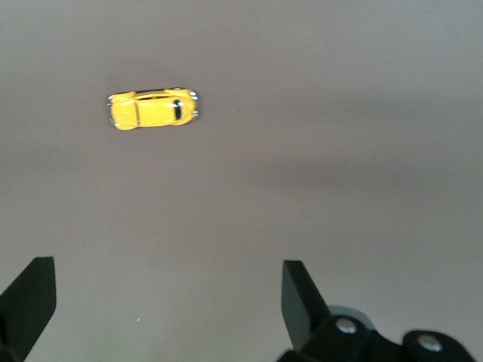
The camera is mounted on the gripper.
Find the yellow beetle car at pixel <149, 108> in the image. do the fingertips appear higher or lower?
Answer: In the image, the fingertips appear lower than the yellow beetle car at pixel <149, 108>.
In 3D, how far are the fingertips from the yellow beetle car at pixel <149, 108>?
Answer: Estimated at 31.8 centimetres.
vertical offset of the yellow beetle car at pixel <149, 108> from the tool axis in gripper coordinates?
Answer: You'd move 4.7 centimetres up.
